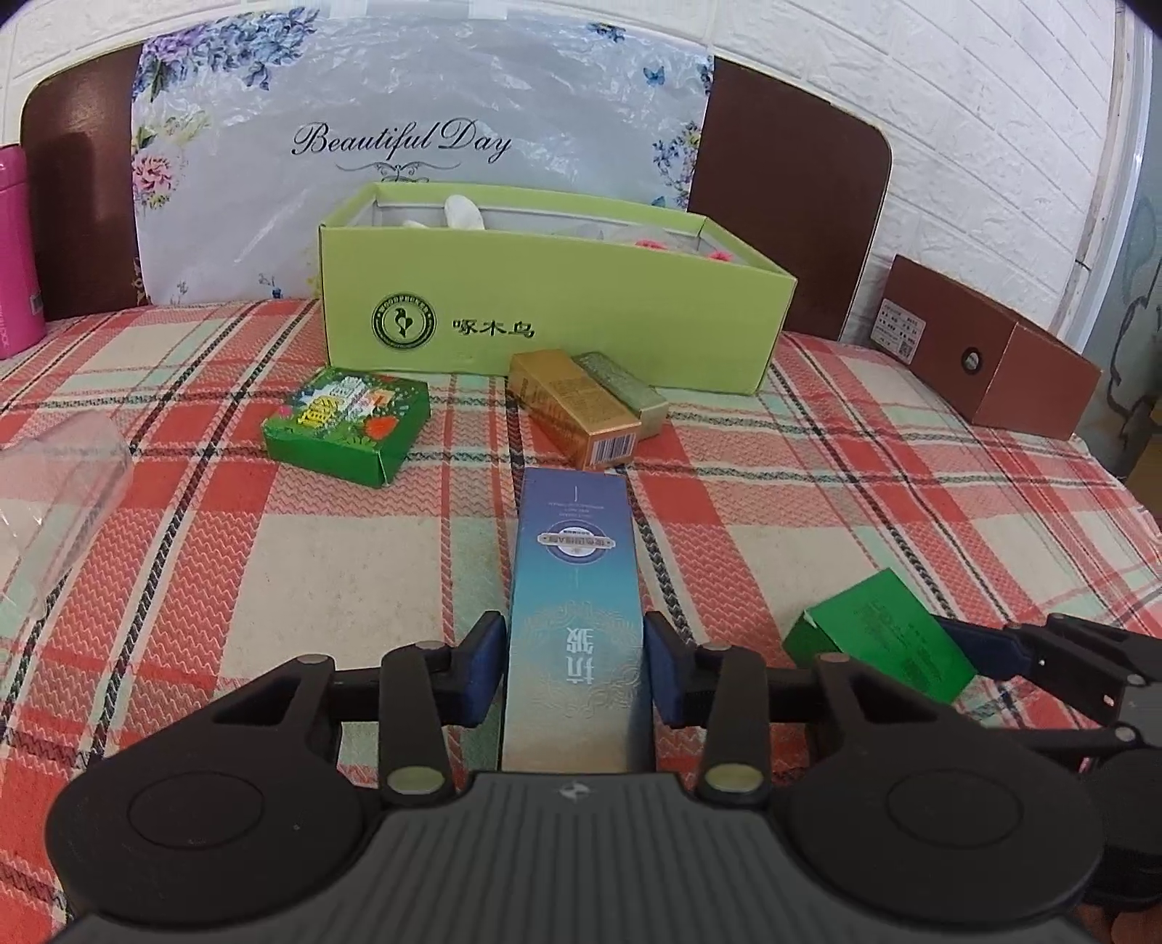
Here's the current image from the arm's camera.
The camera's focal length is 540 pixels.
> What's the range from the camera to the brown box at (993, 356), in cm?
around 36.7 centimeters
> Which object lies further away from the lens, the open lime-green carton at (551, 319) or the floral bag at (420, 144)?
the floral bag
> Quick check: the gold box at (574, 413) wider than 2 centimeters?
yes
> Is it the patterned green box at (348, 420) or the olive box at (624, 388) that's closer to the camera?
the patterned green box
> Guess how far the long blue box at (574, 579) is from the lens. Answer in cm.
around 15.3 centimeters
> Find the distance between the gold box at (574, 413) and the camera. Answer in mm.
around 250 millimeters
